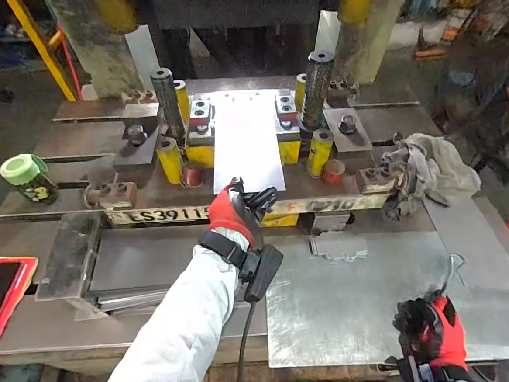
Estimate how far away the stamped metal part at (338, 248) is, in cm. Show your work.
Edge pixels: (309, 246), (367, 246)
Actual span: about 12.9 cm
Span in pixels = 367 - 309 = 58 px
Focal length: about 280 px
Depth = focal length * actual span / span in pixels = 280 * 12.9 / 58 = 62.3 cm
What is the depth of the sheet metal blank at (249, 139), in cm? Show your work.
Edge pixels: (251, 97), (251, 192)
Actual span: about 18.7 cm
Span in pixels = 192 - 97 = 95 px
Depth = focal length * actual span / span in pixels = 280 * 18.7 / 95 = 55.1 cm
